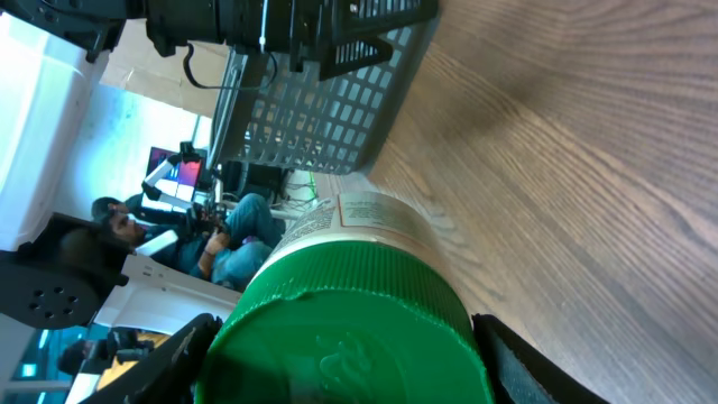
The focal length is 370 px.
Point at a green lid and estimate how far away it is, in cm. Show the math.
Position in the image: (344, 331)
Edge pixels: (226, 322), (469, 322)
Span in pixels = 469 - 226 = 243 px
Physical span: about 5.3 cm
Depth = focal length * physical span / span in pixels = 370 * 5.3 / 243 = 8.1 cm
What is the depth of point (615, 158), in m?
0.306
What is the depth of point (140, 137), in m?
4.421
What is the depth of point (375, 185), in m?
0.661
